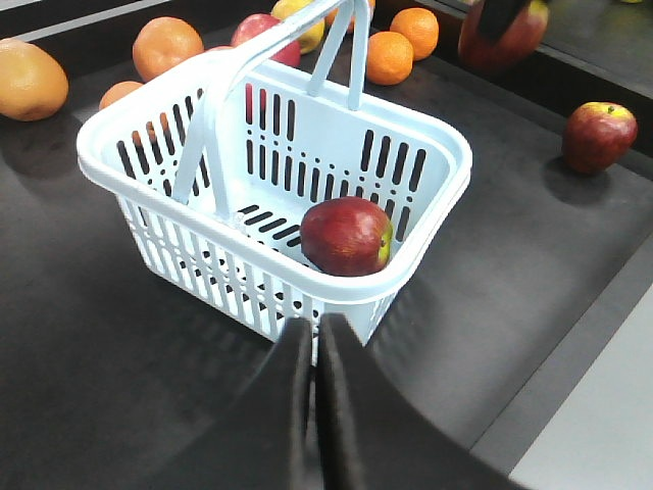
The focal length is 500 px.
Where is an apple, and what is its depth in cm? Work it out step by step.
Location: (345, 232)
Edges: (300, 236), (392, 236)
Size in pixels = 392 - 300 = 92 px
Actual size: about 8.2 cm
Depth = focal length * actual size / size in pixels = 500 * 8.2 / 92 = 44.6 cm
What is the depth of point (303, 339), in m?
0.102
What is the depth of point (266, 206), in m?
0.547
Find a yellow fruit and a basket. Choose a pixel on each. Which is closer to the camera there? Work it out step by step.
Yellow fruit: pixel (33, 77), depth: about 58.9 cm
Basket: pixel (214, 170), depth: about 29.7 cm
Comparison: 29.7 < 58.9
Closer to the camera: basket
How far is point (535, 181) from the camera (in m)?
0.599
